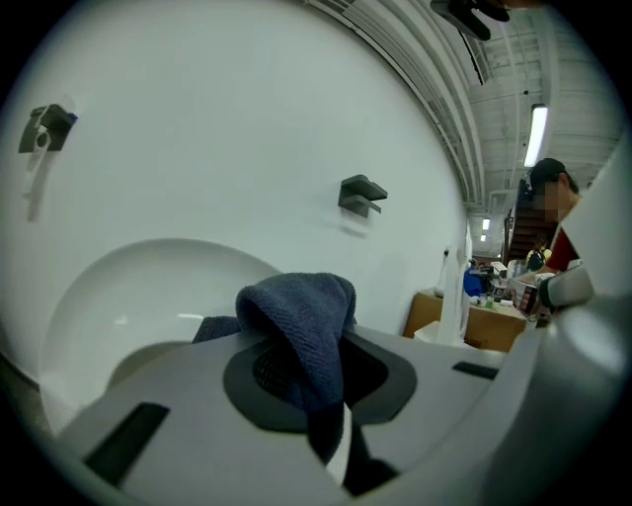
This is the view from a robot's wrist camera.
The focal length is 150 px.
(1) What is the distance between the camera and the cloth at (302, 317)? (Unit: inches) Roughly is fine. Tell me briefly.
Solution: The cloth at (302, 317) has a depth from the camera of 3 in.
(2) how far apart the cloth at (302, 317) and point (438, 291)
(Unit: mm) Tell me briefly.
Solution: Between the cloth at (302, 317) and point (438, 291), the distance is 1257 mm.
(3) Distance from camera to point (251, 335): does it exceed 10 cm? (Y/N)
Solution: N
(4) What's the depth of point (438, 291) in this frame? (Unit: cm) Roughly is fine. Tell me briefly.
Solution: The depth of point (438, 291) is 89 cm.
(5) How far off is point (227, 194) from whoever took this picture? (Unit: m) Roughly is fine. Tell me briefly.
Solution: The distance from the camera to point (227, 194) is 0.33 m.
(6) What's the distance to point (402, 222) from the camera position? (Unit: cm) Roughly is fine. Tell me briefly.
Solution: From the lens, point (402, 222) is about 78 cm away.
